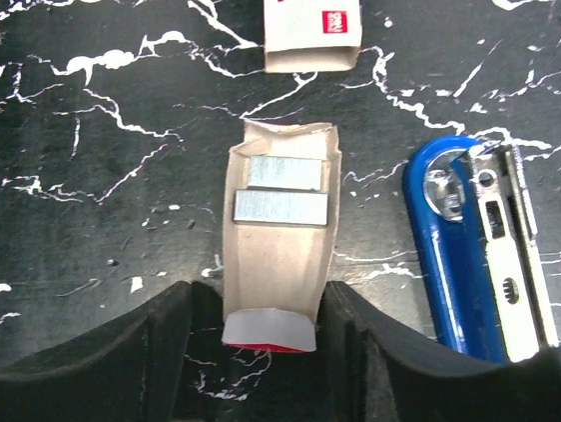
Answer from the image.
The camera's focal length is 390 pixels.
For alignment with the blue stapler @ (x=467, y=195), what lateral step should the arm take?
right: 7.2 cm

what's the forward distance to the blue stapler @ (x=467, y=195) from the fingertips along the approach axis
1.3 cm

